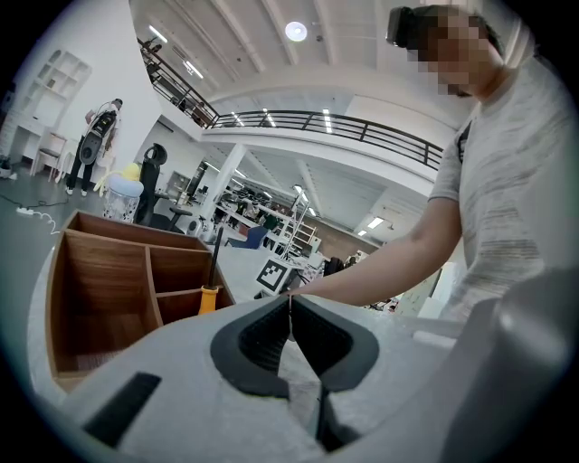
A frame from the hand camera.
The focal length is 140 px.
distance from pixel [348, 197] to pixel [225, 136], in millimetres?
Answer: ~4022 mm
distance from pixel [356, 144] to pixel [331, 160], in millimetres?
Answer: ~544 mm
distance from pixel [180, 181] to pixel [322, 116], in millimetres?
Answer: ~5379 mm
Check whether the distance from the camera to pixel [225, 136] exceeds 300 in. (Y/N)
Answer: N
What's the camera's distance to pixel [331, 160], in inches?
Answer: ~86.8 in
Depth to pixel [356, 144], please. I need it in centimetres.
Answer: ~202.3 cm
